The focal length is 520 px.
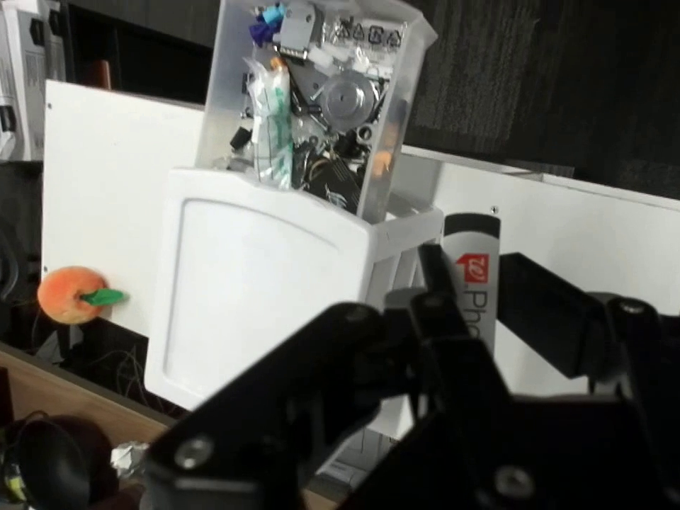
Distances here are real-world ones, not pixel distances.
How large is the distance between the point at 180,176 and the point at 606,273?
1.199 feet

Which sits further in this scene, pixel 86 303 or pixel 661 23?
pixel 661 23

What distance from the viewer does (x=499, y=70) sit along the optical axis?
1.199m

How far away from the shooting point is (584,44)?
3.661 feet

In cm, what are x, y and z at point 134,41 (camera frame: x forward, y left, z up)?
(123.2, 46.7, 49.0)

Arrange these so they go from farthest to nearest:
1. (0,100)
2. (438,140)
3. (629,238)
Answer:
1. (438,140)
2. (0,100)
3. (629,238)

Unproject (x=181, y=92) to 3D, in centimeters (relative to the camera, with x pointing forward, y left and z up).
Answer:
(136.3, 40.1, 41.5)

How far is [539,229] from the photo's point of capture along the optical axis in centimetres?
46.4

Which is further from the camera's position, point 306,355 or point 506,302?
point 506,302

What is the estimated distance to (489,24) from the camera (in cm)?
119.7

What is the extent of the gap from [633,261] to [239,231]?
1.087 ft

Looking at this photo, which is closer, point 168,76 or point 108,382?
point 168,76

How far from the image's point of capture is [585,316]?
0.117 metres

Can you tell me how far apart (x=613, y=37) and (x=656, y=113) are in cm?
18.9

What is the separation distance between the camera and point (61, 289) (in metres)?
0.677

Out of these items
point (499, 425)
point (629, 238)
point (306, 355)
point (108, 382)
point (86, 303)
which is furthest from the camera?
point (108, 382)

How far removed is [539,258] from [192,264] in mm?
303

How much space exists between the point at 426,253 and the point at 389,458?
0.085 m

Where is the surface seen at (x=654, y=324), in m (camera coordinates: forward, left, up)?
(0.109, -0.069, -0.015)

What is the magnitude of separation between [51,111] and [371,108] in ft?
1.855

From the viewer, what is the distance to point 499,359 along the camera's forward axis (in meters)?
0.513

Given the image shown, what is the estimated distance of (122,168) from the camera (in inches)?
27.53

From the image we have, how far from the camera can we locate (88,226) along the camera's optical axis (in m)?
0.742
